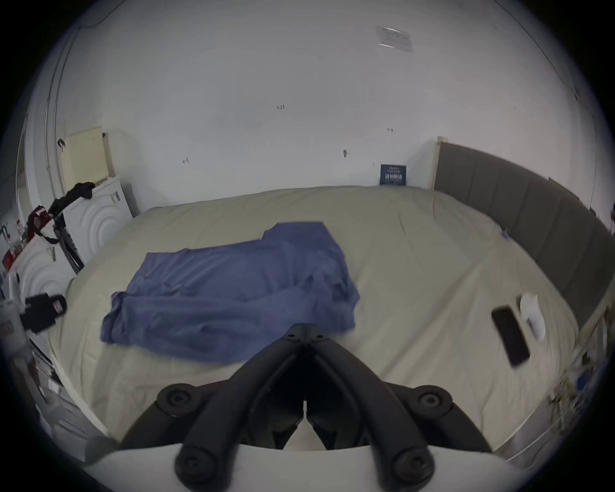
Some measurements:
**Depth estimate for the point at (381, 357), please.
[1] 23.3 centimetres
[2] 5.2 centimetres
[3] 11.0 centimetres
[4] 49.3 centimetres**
[1] 23.3 centimetres

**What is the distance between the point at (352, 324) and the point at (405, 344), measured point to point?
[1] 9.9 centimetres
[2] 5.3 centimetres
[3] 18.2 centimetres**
[1] 9.9 centimetres

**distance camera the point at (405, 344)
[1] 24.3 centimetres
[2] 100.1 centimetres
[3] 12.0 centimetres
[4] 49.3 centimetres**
[1] 24.3 centimetres

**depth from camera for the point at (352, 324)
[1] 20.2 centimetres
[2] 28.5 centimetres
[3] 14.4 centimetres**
[2] 28.5 centimetres

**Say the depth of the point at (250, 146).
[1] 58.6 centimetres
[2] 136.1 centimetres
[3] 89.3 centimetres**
[3] 89.3 centimetres

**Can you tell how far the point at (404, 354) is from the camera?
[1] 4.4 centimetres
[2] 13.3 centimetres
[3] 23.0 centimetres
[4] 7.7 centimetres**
[3] 23.0 centimetres

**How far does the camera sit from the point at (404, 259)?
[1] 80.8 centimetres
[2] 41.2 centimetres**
[2] 41.2 centimetres

